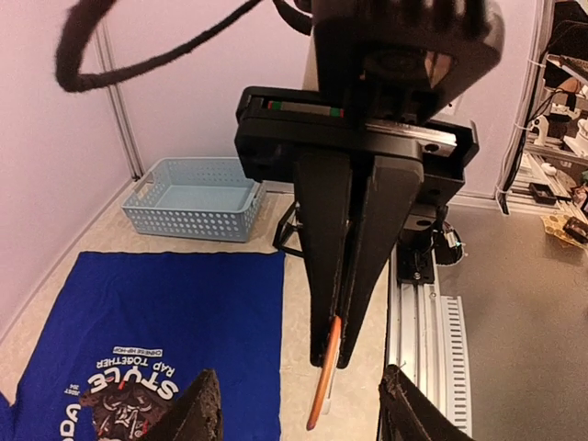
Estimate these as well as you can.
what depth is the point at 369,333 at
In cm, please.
47.4

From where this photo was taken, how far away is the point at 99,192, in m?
0.769

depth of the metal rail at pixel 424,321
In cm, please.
48.1

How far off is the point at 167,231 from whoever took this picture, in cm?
65.4

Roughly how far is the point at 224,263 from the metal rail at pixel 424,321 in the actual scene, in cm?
37.1

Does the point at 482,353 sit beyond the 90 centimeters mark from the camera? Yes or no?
no

